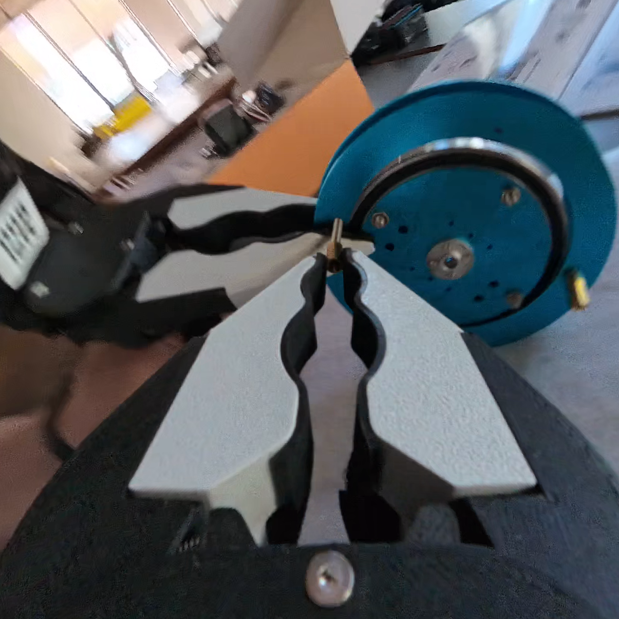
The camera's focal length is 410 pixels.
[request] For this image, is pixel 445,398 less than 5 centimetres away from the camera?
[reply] No.
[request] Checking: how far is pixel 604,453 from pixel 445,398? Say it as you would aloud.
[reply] Eleven centimetres.
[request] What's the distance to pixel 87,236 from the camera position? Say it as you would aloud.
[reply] Twenty-one centimetres.
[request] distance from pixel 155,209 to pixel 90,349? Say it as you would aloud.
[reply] Eight centimetres.
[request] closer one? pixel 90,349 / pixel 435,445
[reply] Pixel 435,445.
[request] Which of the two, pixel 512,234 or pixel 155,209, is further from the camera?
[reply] Pixel 155,209.
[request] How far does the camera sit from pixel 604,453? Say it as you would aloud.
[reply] Fourteen centimetres.
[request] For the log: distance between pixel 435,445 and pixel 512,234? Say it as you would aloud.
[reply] Twelve centimetres.
